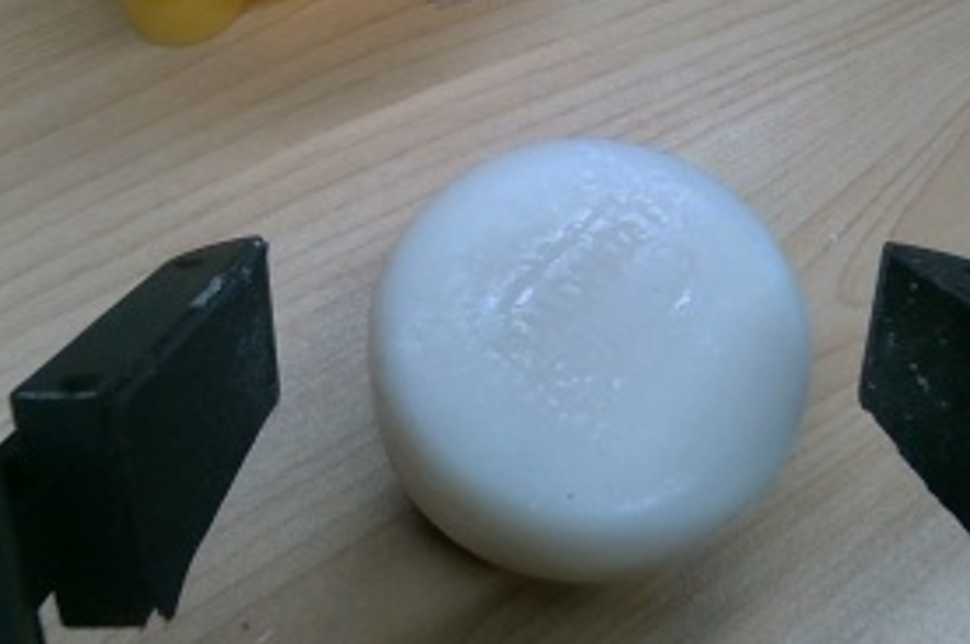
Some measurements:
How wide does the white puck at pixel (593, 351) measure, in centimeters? 6.2
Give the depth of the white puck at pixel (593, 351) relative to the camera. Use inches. 4.1
